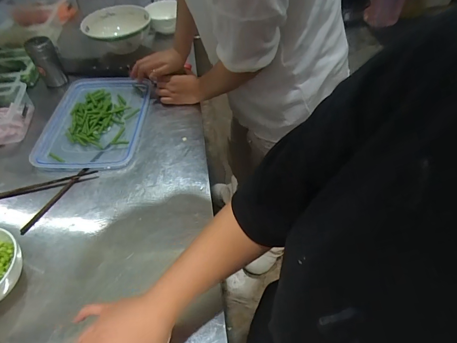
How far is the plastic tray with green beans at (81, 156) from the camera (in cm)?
74.8
